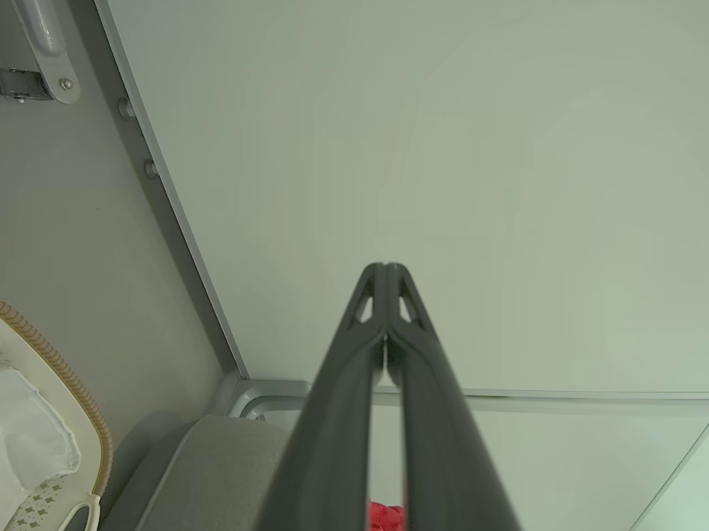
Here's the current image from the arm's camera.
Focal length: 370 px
**How far does the camera sit from point (691, 62)?**
16.9 inches

**what is distance of point (667, 416) to the camera**
32.0 inches

**depth check: point (699, 469) vs point (33, 157), which is farther**
Point (699, 469)

**Camera distance of point (492, 379)?**
33.6 inches

**Estimate the distance from the camera to point (297, 340).**
34.1 inches

